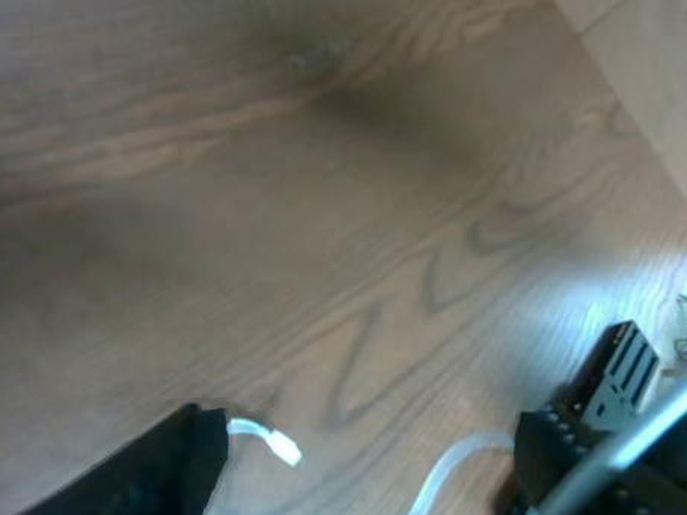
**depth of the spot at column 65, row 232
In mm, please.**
321 mm

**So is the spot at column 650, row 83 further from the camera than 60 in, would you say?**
no

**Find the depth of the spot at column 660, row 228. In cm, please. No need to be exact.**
69 cm

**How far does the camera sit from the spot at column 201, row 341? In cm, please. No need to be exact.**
34 cm

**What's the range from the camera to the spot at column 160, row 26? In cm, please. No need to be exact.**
41 cm

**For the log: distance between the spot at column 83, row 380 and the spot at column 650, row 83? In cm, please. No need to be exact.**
83 cm

